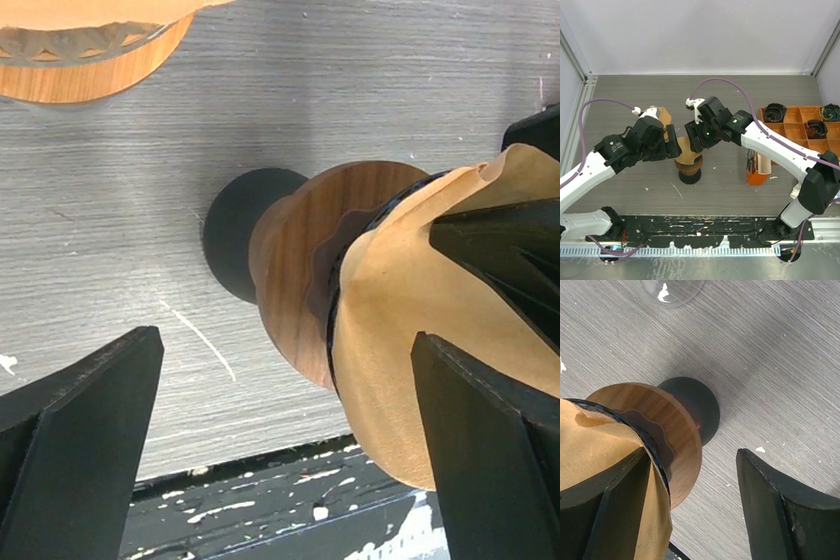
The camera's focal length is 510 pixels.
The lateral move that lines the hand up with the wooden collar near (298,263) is 0.6 centimetres to the right.
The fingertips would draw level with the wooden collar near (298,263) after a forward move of 5.0 centimetres.
